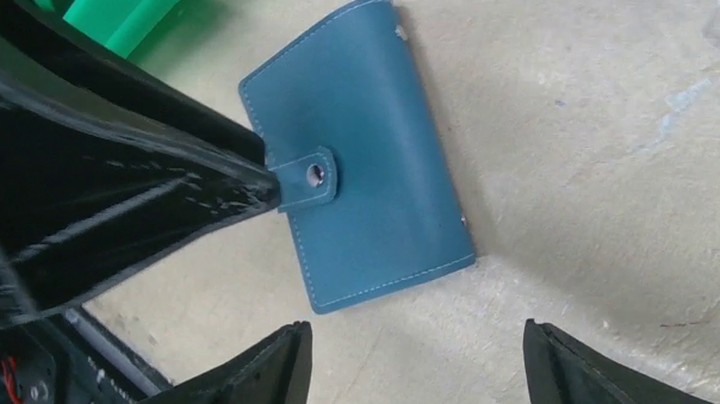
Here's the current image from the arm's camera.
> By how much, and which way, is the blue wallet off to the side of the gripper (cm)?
left 3.0cm
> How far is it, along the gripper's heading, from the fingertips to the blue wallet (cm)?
around 8.0cm
